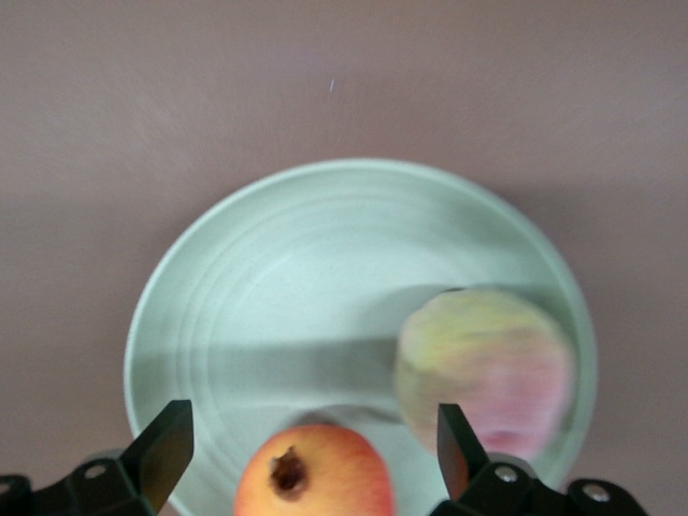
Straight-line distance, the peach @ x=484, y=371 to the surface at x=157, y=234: 168 mm.
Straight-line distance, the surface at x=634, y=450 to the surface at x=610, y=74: 206 mm.
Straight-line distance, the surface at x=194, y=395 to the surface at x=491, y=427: 148 mm.
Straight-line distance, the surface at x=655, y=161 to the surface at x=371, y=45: 151 mm.
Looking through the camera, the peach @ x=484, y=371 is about 168 mm away.
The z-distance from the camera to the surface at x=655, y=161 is 204 mm.
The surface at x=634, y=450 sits 236 mm from the camera.
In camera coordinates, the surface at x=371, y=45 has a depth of 193 mm.
